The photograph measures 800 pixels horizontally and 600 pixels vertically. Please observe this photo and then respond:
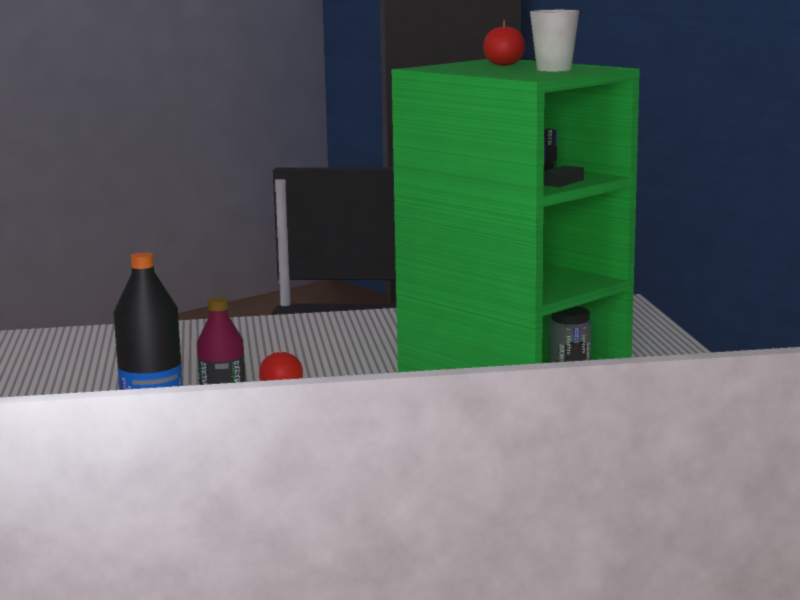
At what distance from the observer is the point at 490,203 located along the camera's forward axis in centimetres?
207.6

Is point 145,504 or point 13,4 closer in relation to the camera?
point 145,504

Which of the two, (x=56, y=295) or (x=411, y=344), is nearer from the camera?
(x=411, y=344)

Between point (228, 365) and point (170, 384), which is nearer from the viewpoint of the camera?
point (170, 384)

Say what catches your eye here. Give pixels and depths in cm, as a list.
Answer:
- block (563, 176): 208.6 cm
- jar (570, 335): 217.5 cm

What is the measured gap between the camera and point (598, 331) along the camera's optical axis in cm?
226.2

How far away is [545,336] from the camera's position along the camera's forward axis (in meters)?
2.35

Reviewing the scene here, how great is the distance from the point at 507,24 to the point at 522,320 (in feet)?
9.57

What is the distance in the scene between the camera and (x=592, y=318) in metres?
2.27

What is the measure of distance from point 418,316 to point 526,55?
9.275ft

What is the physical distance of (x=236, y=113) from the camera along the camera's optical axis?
5.54 meters

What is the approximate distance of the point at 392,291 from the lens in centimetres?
500.0

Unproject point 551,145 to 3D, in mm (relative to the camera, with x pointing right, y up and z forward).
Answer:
(238, 242, 2153)

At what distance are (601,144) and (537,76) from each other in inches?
7.86

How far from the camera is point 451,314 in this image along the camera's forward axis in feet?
7.17

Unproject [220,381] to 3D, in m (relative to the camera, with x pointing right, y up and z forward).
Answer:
(-0.265, -0.120, 2.023)

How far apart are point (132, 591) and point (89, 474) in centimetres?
14.6

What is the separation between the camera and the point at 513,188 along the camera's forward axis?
2.04 m
